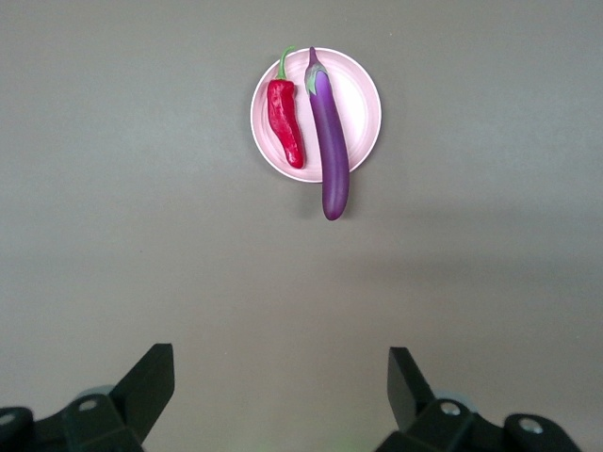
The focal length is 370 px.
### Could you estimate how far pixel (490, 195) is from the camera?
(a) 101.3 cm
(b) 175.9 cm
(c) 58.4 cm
(c)

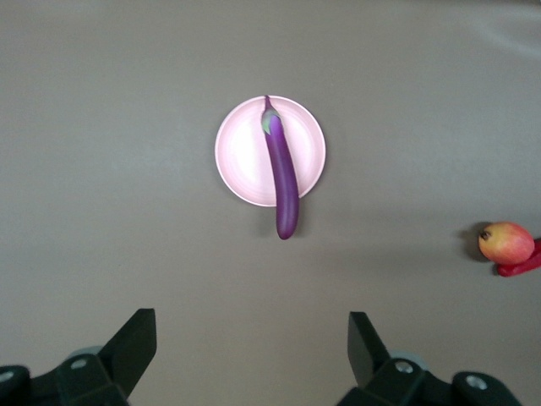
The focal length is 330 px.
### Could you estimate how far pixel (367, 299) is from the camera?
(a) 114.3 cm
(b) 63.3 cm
(b)

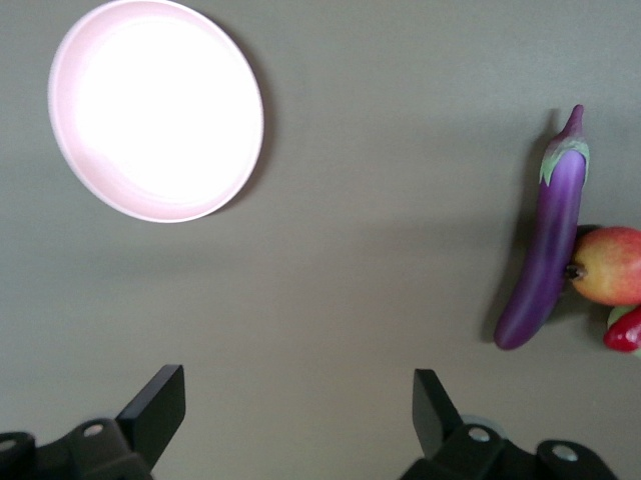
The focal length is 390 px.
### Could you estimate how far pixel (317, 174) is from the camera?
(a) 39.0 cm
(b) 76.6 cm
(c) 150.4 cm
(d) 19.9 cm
(a)

